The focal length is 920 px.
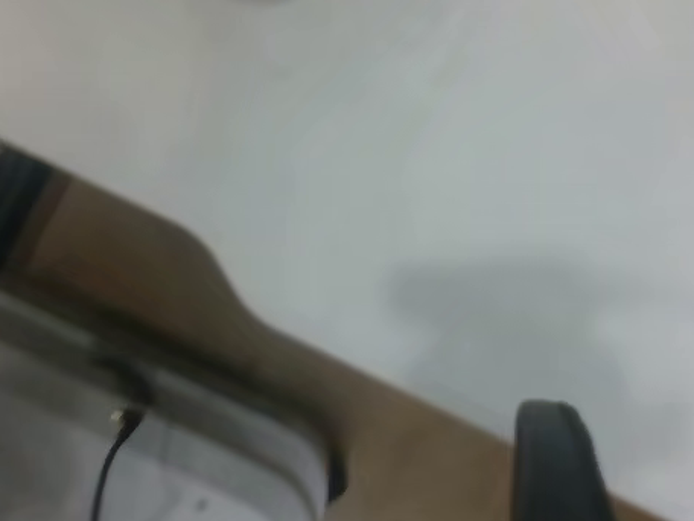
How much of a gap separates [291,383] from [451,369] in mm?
863

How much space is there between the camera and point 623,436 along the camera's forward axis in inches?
17.57

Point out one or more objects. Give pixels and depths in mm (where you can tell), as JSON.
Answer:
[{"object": "brown floor", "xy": [131, 278], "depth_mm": 1309}, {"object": "thin cable", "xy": [102, 486]}]

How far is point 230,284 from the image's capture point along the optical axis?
454 millimetres

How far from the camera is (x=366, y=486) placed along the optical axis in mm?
1291

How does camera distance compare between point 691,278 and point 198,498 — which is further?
point 198,498

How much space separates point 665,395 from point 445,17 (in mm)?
211

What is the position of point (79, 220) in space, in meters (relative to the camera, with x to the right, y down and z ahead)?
(-0.375, -0.057, 1.314)

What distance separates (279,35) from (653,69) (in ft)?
0.595

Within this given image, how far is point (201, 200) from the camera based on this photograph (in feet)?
1.484

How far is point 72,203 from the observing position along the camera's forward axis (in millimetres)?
1314

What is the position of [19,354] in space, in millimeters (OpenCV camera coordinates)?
(-272, 78, 781)

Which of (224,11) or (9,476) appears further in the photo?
(9,476)

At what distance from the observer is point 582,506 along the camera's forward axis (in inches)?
3.87

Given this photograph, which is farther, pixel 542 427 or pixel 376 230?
pixel 376 230

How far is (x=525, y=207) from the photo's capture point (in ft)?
1.465

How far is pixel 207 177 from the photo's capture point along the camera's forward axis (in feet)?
1.484

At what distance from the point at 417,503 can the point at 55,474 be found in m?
0.651
